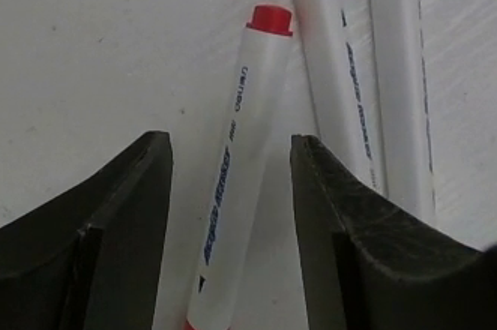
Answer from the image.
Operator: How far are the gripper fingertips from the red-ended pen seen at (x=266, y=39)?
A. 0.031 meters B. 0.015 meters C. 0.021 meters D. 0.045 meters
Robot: A. 0.031 meters
